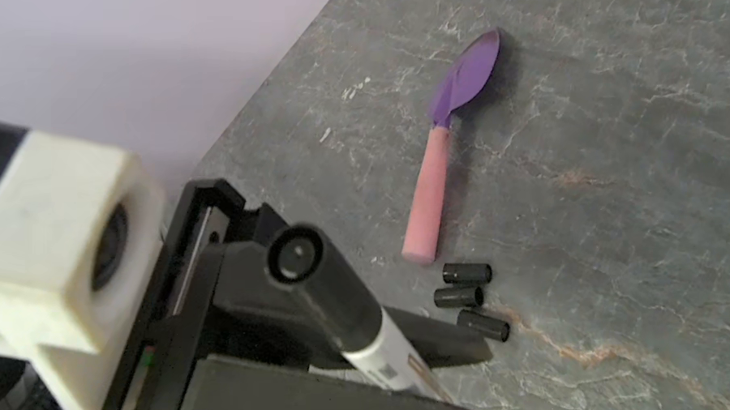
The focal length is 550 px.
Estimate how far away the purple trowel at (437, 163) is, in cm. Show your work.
Real size: about 19.2 cm
Endpoints: (408, 259), (476, 39)
Apparent size = sqrt((476 - 408)^2 + (259 - 39)^2) = 230 px
Distance = focal length * real size / apparent size = 550 * 19.2 / 230 = 45.9 cm
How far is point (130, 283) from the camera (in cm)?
10.7
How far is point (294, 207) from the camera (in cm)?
54.4
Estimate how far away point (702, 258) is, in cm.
31.4
